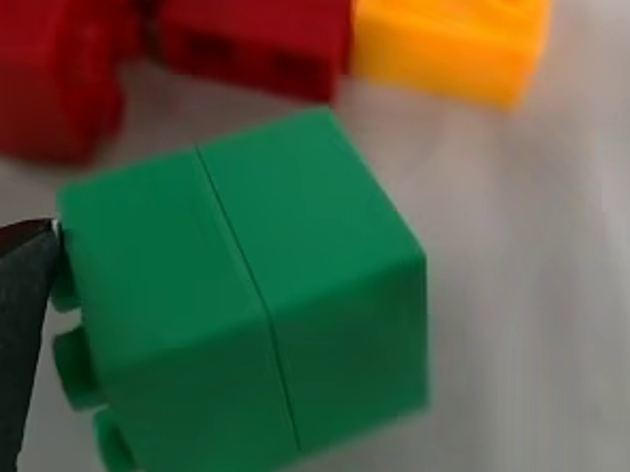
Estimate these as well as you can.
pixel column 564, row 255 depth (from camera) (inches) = 6
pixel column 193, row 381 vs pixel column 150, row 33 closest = pixel column 193, row 381
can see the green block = 1
